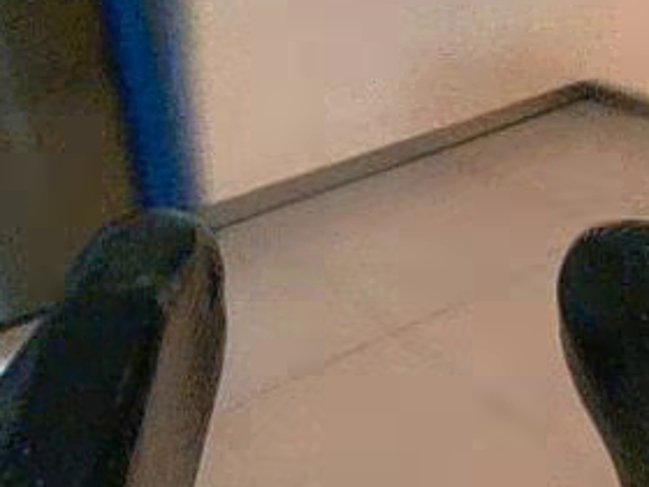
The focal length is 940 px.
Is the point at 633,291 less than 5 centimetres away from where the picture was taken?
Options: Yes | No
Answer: No
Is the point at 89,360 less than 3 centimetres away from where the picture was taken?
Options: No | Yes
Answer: No
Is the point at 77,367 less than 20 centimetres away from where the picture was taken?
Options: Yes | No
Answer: Yes
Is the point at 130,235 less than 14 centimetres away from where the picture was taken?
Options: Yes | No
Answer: Yes
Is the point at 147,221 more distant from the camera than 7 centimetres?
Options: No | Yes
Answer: Yes
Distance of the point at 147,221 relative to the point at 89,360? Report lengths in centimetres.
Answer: 2.6 centimetres
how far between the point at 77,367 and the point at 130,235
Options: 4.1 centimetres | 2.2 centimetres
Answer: 2.2 centimetres
